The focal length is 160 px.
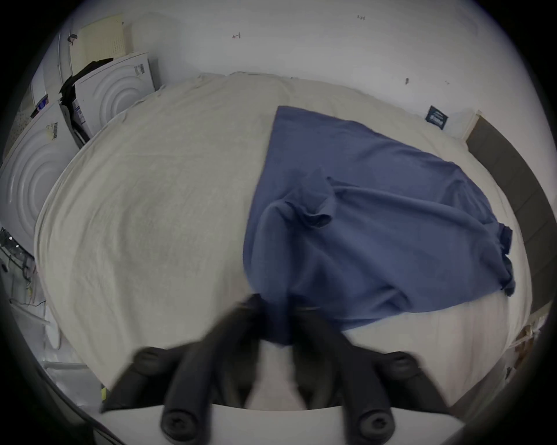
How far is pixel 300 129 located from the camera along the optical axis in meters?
0.23

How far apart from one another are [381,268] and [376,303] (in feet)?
0.11

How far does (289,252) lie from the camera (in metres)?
0.13

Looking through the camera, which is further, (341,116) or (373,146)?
(341,116)

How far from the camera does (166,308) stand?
106 mm

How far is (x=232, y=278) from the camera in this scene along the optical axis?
12.4 centimetres

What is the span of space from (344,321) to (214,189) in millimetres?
180

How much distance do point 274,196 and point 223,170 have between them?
0.07 meters

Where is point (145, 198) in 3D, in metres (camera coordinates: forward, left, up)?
(0.160, 0.166, 0.031)

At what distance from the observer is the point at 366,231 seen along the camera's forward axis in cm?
15.0

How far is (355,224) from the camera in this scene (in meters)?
0.15

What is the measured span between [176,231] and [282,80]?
684 millimetres

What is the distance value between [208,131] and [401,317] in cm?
36.3

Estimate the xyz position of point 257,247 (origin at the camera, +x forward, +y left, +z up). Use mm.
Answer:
(127, 16, -19)

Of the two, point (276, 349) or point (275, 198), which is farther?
point (275, 198)

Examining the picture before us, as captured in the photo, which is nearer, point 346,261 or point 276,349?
point 276,349

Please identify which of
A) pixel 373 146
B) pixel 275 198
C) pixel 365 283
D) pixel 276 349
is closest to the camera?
pixel 276 349

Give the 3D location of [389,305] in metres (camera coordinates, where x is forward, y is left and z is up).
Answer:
(0.120, -0.103, -0.077)

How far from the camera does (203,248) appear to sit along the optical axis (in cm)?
13.6

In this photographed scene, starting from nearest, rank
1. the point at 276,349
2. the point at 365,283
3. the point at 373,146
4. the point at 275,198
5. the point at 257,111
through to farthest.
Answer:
the point at 276,349 < the point at 365,283 < the point at 275,198 < the point at 373,146 < the point at 257,111

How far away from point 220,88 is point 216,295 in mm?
606

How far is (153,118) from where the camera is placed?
29.4 cm

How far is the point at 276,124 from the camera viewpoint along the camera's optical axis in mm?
234
